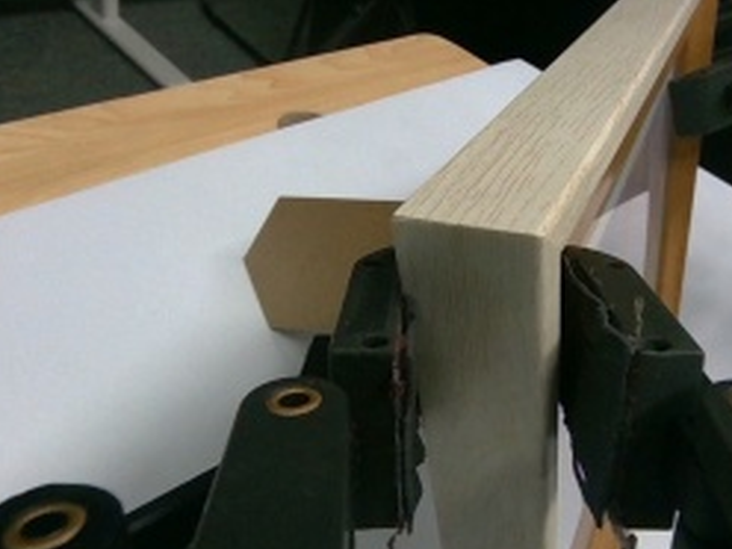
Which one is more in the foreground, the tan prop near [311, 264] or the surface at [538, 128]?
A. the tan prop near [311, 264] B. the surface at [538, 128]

B.

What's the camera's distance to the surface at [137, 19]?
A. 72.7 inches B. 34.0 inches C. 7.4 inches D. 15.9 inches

A.

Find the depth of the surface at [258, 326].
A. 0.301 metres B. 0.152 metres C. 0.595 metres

A.

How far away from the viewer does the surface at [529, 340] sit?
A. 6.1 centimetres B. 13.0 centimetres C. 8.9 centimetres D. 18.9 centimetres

C.

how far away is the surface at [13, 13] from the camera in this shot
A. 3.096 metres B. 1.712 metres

B.

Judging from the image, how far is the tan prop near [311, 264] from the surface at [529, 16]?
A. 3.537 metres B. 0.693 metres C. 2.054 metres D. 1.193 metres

D.

